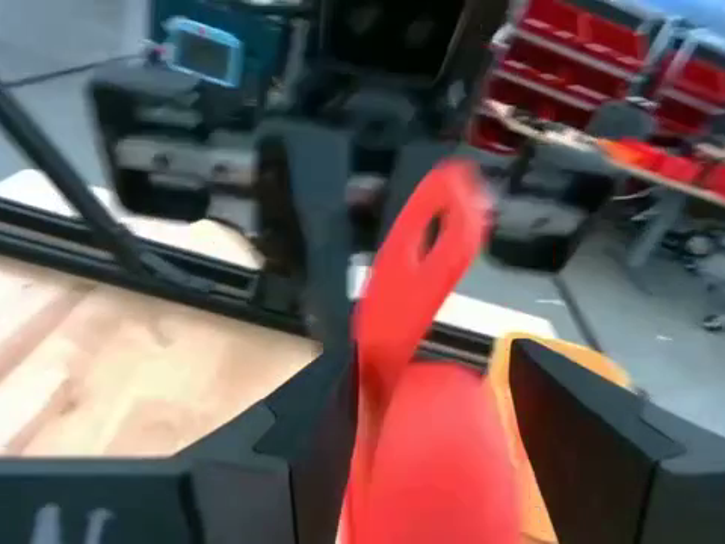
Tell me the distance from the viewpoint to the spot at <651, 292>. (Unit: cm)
327.0 cm
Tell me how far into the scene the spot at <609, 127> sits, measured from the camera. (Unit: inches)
129.2 in
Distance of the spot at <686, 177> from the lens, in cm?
293.1 cm
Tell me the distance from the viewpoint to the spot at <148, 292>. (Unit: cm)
50.6 cm
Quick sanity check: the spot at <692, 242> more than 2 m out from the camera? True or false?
True
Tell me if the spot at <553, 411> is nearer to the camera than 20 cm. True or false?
True
